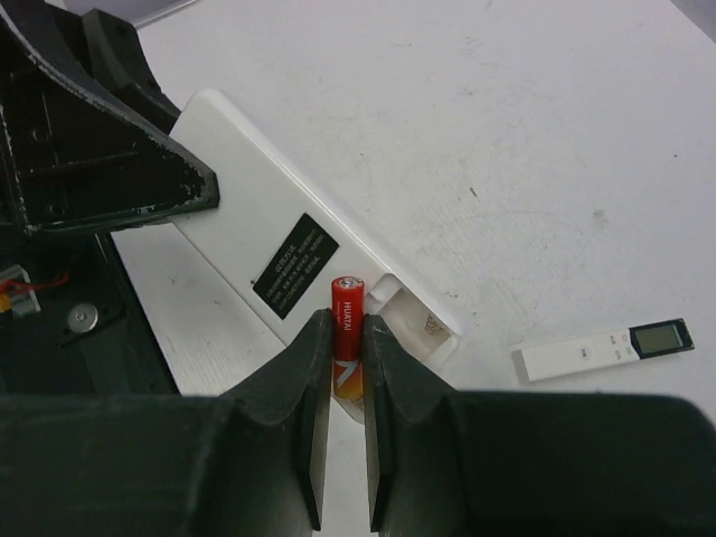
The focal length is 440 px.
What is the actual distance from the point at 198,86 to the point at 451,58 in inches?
11.50

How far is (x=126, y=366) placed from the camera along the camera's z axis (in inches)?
15.94

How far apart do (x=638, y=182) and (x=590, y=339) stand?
19.0cm

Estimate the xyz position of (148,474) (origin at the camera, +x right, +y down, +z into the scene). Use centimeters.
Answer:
(-1.4, 1.4, 3.0)

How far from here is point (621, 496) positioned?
0.097 feet

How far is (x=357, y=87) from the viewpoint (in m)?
0.495

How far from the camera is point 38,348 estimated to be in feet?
1.348

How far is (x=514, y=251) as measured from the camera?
0.433m

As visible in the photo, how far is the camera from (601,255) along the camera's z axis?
430 mm

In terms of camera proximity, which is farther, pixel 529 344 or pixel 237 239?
pixel 529 344

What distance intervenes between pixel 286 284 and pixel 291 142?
1.150ft

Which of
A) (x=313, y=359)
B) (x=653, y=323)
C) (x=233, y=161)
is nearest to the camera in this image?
(x=313, y=359)

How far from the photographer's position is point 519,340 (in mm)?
407

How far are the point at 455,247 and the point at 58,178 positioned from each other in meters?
0.341

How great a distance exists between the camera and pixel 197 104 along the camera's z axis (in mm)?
155

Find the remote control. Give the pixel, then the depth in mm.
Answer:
[241, 190], 155 mm

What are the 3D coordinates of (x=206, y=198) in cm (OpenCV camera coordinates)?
(-5.4, -2.5, 15.8)

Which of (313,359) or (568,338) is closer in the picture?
(313,359)

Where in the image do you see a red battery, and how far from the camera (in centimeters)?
(347, 319), 14.0 centimeters
